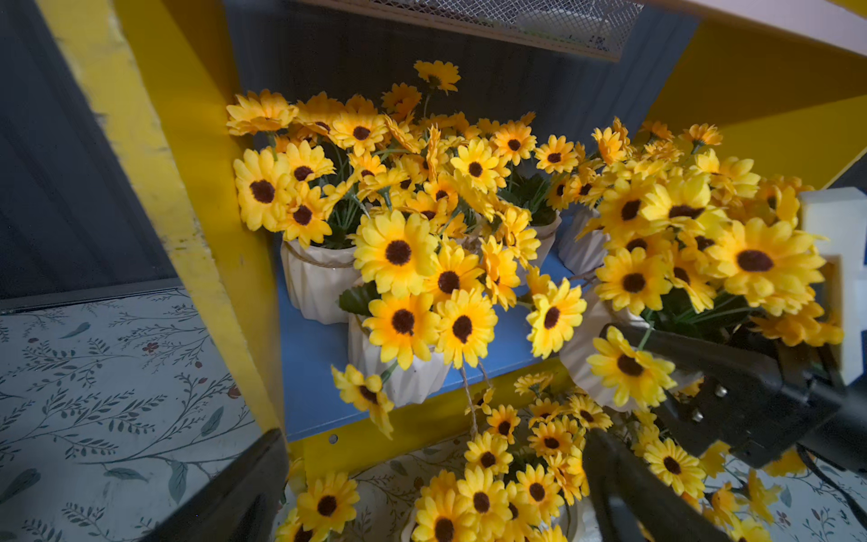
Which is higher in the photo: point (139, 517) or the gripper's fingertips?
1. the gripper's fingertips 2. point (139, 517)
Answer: 1
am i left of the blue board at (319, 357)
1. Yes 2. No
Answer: 2
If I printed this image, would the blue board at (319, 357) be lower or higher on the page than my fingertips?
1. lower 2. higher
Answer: 2
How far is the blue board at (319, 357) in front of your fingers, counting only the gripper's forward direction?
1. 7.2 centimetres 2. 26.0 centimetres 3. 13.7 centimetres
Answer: 3
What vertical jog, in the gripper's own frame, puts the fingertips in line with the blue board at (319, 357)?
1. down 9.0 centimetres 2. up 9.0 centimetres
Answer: 1
